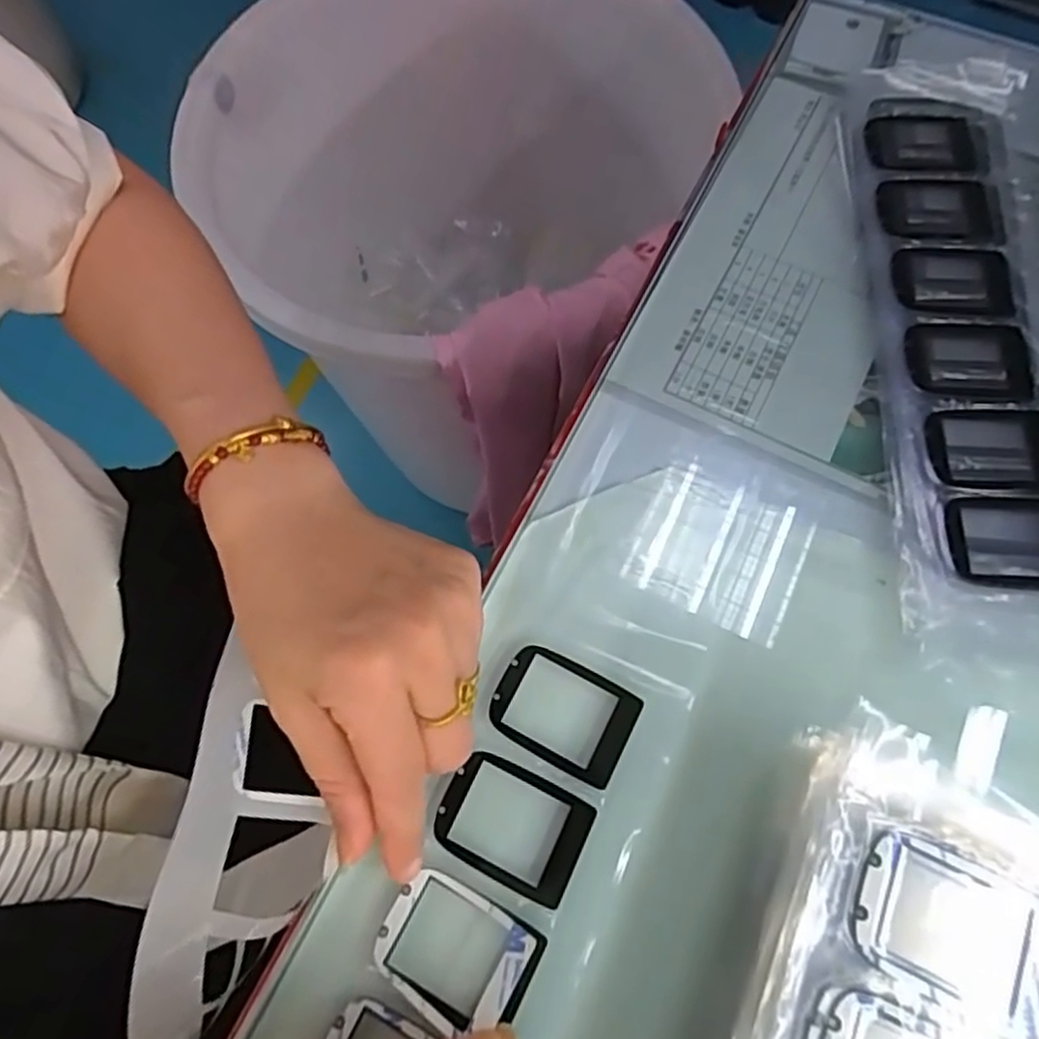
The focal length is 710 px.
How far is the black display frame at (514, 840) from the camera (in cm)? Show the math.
Endpoints: (444, 793), (578, 860)
Real size ~ 5.3 cm
Size in pixels = sqrt((578 - 444)**2 + (860 - 793)**2) = 150 px
Distance from the camera = focal length * real size / size in pixels = 710 * 5.3 / 150 = 25.1 cm
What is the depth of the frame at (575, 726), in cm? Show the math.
Endpoints: (499, 680), (625, 746)
Real size ~ 5.3 cm
Size in pixels = sqrt((625 - 499)**2 + (746 - 680)**2) = 142 px
Distance from the camera = focal length * real size / size in pixels = 710 * 5.3 / 142 = 26.5 cm
